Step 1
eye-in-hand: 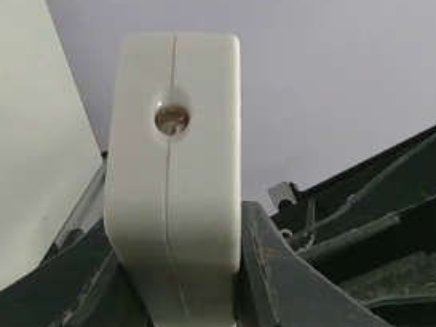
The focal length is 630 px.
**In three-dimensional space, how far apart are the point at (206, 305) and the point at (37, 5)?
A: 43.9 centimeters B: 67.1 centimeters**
B

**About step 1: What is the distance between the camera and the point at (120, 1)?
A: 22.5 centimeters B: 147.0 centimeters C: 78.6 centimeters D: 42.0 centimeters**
C

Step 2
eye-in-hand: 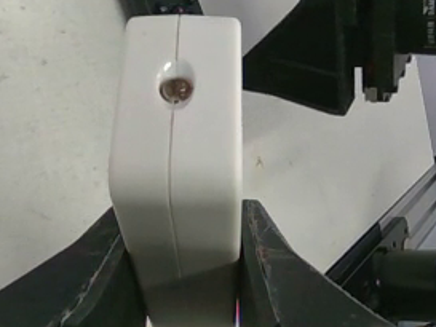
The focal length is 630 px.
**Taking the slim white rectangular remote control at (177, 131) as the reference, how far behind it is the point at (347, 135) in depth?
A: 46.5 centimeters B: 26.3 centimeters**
A

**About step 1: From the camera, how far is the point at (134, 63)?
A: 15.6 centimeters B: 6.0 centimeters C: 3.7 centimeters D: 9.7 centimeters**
D

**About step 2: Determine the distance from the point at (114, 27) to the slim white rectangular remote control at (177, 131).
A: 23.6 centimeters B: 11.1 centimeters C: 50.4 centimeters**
A

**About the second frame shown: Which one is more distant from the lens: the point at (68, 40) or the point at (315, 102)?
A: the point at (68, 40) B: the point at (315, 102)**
B

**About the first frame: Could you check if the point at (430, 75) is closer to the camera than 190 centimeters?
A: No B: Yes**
B

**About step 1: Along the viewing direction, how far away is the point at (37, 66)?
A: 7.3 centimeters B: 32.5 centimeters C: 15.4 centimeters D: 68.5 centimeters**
D

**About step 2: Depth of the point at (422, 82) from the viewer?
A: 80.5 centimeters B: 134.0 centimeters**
A

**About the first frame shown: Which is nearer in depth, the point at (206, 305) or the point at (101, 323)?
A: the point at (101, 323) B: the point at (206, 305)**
A

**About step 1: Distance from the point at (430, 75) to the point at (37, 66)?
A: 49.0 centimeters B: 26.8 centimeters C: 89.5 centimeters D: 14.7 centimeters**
A

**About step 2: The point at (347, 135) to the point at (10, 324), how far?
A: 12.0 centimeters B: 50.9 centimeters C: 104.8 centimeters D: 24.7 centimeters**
B

